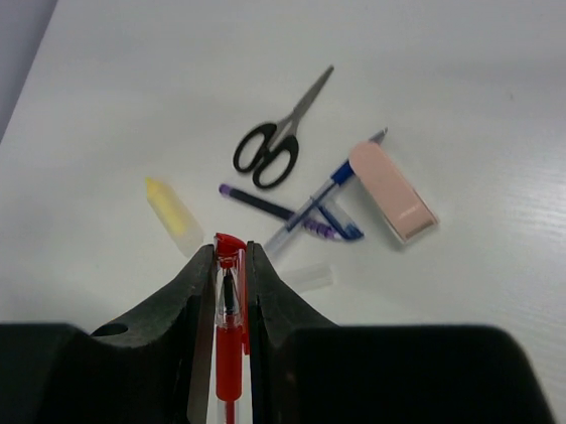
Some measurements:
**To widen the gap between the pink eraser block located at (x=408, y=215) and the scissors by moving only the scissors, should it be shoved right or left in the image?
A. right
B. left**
B.

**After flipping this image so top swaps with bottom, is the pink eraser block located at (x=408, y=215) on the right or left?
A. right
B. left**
A.

